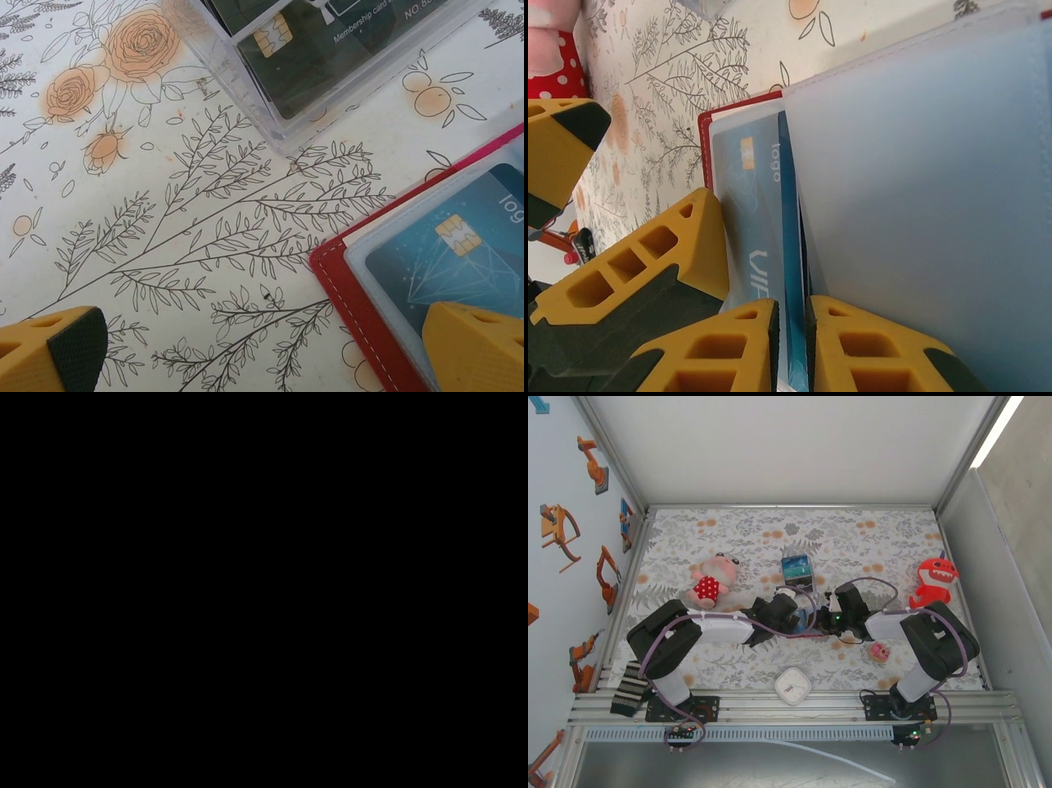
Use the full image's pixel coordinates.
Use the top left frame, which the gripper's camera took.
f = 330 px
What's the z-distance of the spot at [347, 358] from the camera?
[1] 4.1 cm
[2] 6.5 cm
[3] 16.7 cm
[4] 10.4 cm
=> 4
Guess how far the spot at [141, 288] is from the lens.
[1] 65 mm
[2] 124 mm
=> 2
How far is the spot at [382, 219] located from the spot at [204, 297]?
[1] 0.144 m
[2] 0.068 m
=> 2
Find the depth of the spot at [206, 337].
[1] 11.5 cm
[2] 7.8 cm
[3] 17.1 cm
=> 1
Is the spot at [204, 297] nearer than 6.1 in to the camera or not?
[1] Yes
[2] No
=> 1
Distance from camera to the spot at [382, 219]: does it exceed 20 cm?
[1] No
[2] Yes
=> 1
